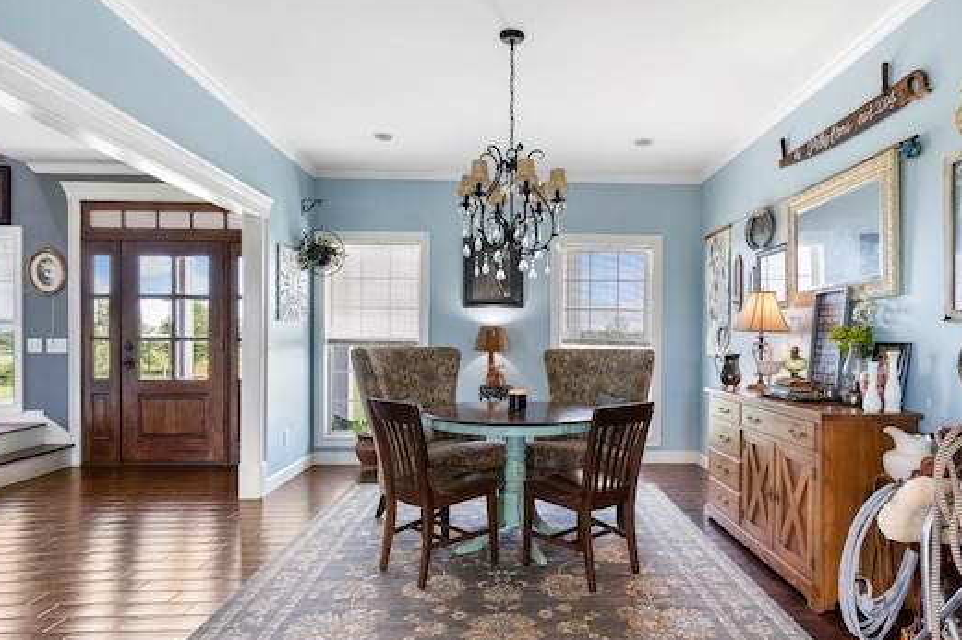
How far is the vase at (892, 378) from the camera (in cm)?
259.8
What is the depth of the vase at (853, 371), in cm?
303.5
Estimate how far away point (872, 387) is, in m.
2.633
